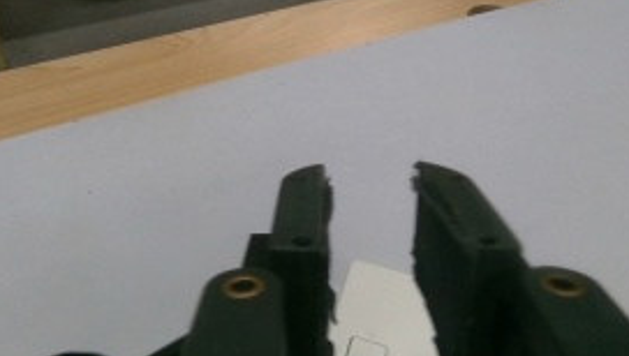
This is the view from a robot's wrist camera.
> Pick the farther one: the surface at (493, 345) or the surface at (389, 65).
The surface at (389, 65)
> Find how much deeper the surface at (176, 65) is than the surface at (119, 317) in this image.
About 0.15 metres
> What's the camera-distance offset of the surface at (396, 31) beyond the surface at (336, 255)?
About 0.17 metres
